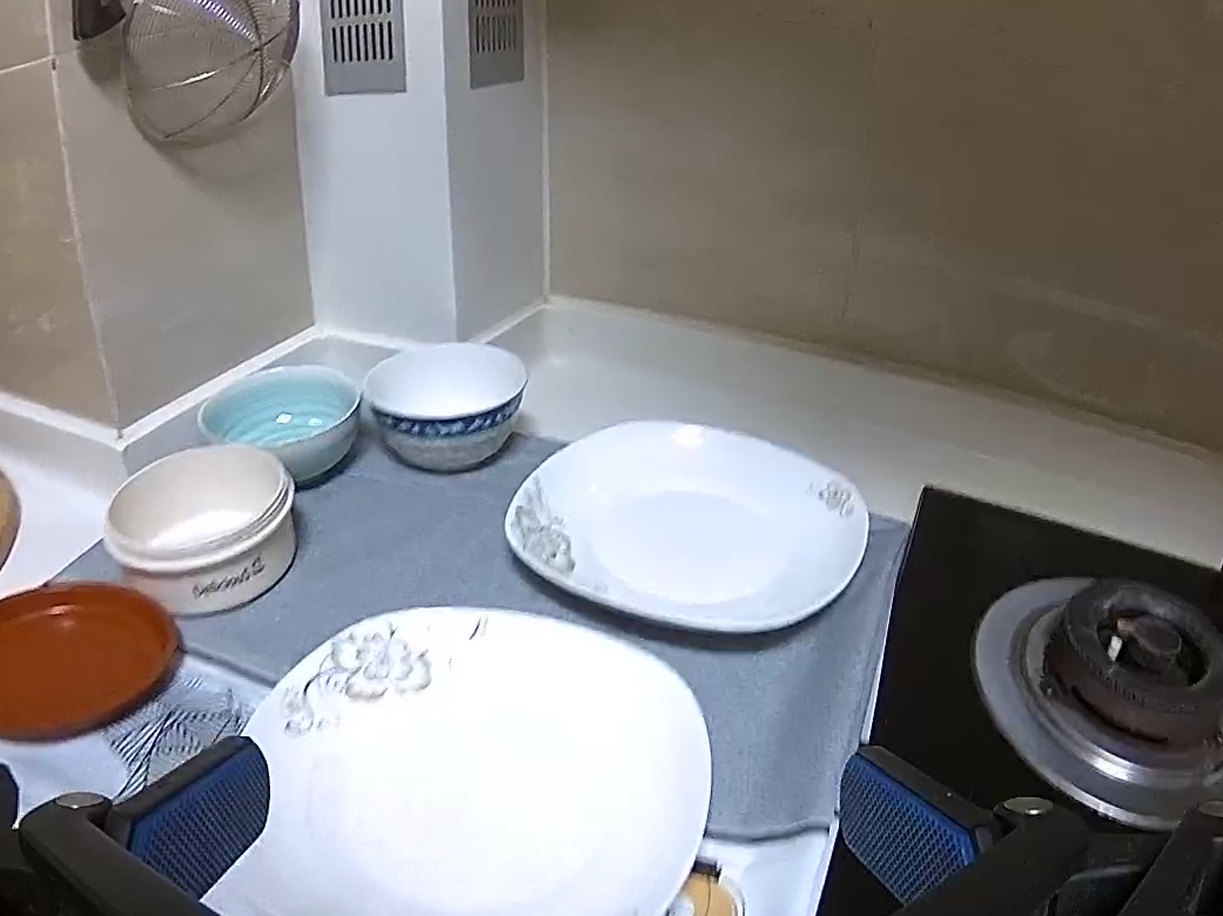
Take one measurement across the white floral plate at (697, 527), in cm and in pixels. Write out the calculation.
Actual size ≈ 20.8 cm
Edges: (520, 490), (860, 561)
Size in the image = √((860 - 520)² + (561 - 490)²) = 347 px
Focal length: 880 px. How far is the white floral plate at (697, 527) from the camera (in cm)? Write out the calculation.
Distance = focal length · actual size / size in the image = 880 · 20.8 / 347 = 52.7 cm
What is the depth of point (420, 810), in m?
0.369
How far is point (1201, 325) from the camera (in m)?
0.515
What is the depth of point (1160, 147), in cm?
46.8
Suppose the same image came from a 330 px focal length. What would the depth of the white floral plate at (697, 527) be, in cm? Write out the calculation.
Distance = focal length · actual size / size in the image = 330 · 20.8 / 347 = 19.8 cm
